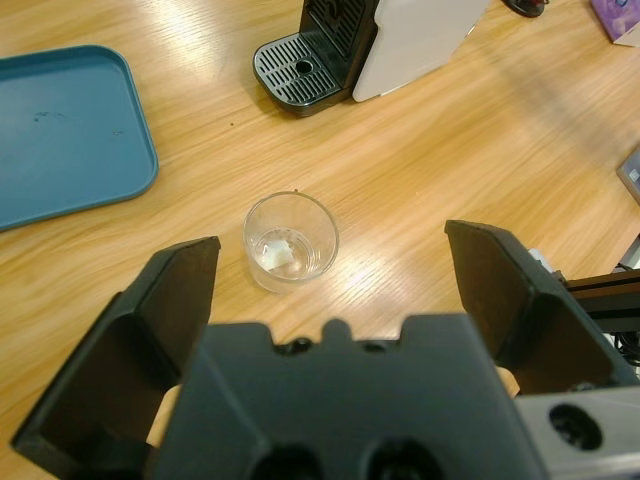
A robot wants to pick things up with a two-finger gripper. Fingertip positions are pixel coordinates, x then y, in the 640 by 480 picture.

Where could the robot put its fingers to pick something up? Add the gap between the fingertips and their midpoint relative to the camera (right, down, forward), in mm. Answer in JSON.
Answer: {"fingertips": [[241, 220], [336, 267]], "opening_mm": 90, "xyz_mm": [-31, -13, 253]}

